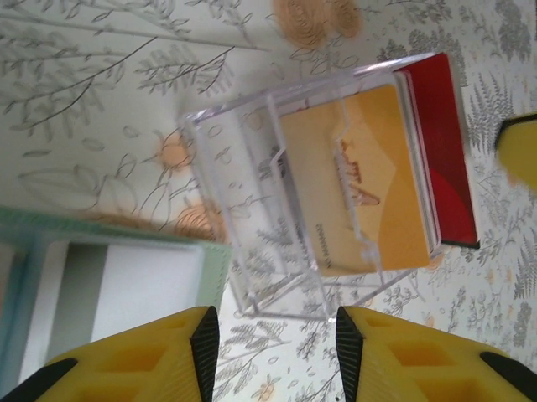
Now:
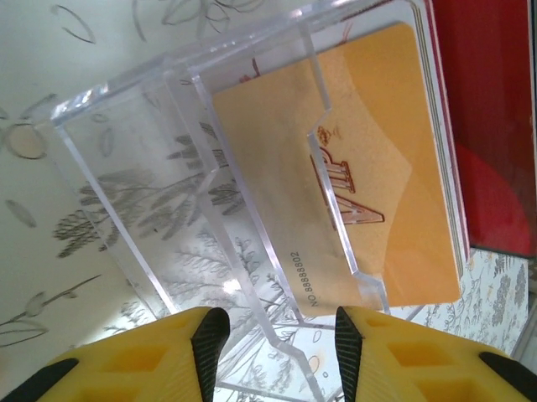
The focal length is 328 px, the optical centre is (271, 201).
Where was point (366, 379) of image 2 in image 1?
on the gripper
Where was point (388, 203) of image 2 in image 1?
moved
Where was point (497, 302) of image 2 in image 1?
[519, 325]
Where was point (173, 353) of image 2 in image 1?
on the gripper
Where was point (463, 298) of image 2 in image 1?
[484, 305]
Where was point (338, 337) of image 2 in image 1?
on the gripper
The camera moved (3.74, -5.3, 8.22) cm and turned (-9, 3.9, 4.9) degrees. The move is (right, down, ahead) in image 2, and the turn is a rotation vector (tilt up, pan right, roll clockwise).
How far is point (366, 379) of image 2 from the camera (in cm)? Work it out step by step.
In image 1: it moves with the camera, so can't triangulate
Estimated depth ≈ 6.6 cm
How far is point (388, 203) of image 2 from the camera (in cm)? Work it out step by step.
In image 1: it moved, so can't triangulate
Estimated depth ≈ 9.6 cm
